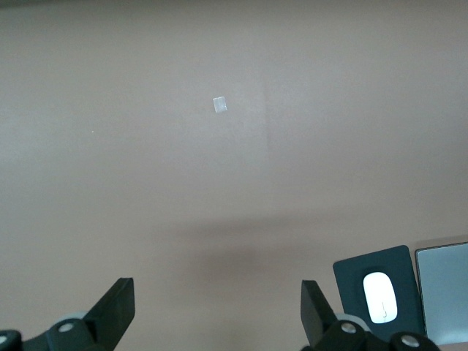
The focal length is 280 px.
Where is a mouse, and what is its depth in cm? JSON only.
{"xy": [380, 295], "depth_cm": 58.6}
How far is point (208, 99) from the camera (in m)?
0.585
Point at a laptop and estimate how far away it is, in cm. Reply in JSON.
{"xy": [446, 292], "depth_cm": 59.2}
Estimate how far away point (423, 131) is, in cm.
57.0
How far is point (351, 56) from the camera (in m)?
0.562
